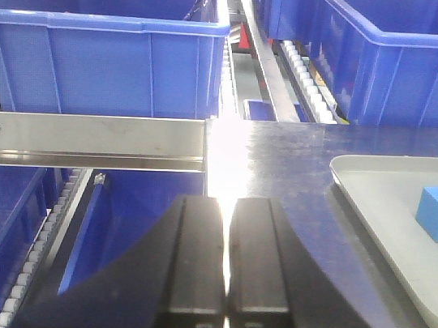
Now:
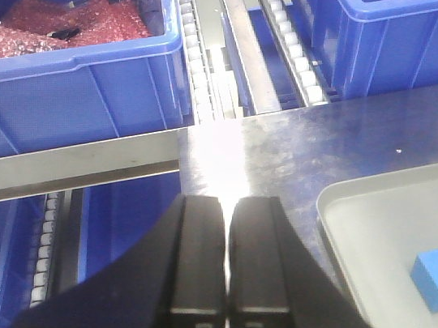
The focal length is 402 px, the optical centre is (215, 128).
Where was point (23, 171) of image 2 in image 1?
[57, 135]
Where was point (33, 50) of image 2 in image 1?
hidden
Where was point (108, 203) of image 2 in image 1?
[101, 240]
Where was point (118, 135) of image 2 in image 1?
[152, 115]
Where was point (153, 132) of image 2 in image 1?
[184, 119]
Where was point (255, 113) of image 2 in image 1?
[276, 121]
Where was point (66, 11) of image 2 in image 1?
hidden
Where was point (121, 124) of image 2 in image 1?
[158, 105]
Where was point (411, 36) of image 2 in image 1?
[421, 71]
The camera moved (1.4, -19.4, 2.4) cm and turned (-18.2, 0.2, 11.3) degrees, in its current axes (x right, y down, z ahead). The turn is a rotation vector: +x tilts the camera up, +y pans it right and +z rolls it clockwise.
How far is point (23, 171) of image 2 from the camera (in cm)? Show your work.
In image 1: (57, 135)
Lens distortion: small
With the camera's turn undone = (57, 135) rotated by (18.2, -0.2, -11.3) degrees = (42, 37)
Parallax in y = 37 - 171 = -134 px
Pixels from centre = 37 - 128 = -91 px
Depth = (focal length * move down - pixels from centre * move ahead) / parallax = (402 * (-19.4) - (-91) * 2.4) / (-134) = (-7798.8 - (-218.4)) / (-134) = -7580.4 / (-134) = 56.6 cm
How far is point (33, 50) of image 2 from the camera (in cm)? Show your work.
In image 1: hidden, so can't triangulate
Depth by eye ≈ 53.5 cm
